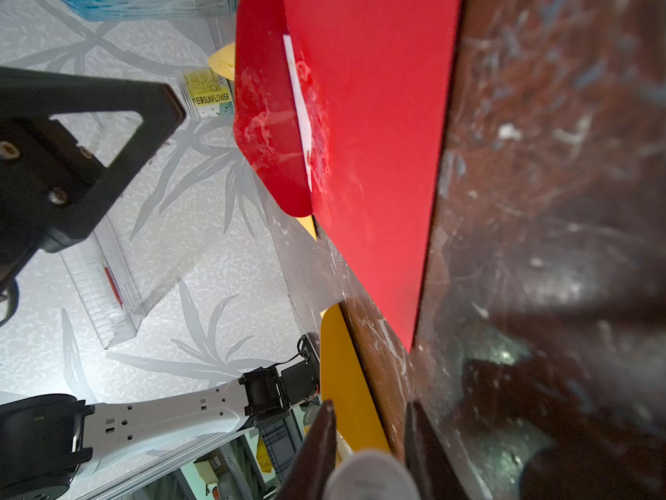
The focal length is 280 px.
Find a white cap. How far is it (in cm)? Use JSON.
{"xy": [371, 476], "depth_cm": 6.4}
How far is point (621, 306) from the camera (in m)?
0.041
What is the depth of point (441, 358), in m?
0.093
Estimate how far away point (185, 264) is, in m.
0.709
